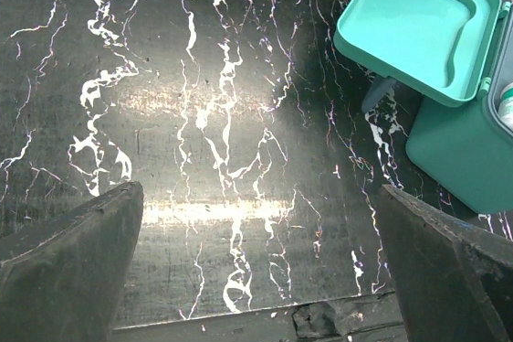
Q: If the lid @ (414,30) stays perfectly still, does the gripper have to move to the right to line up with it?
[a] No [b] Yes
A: b
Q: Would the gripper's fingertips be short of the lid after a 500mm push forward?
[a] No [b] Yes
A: a
